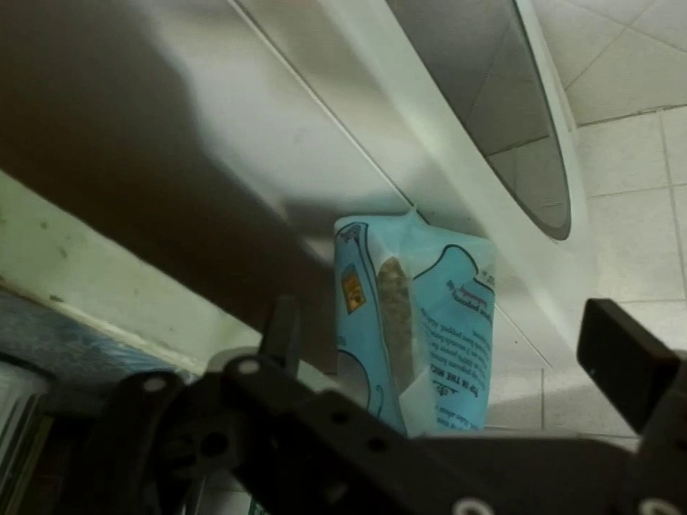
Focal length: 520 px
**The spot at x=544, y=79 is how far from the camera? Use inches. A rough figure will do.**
16 inches

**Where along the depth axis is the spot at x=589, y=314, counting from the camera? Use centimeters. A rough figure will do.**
16 centimeters

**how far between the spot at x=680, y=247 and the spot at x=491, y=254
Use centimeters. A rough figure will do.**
28 centimeters

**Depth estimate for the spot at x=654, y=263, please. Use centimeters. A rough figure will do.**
43 centimeters

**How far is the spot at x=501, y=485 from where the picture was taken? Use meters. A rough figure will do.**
0.08 meters

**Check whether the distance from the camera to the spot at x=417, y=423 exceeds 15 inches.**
No

